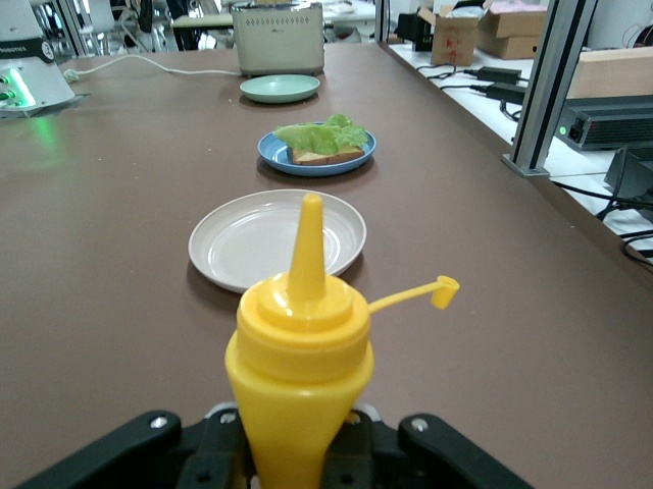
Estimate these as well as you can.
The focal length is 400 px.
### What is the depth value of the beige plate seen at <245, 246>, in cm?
Approx. 46.1 centimeters

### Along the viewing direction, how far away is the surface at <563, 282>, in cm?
Approx. 40.7 centimeters

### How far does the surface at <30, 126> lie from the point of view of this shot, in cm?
Approx. 84.2 centimeters

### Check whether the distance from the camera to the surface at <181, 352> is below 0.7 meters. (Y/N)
Y

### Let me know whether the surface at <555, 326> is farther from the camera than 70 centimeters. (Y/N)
N

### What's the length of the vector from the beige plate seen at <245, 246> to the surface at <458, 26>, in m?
Approx. 1.113 meters

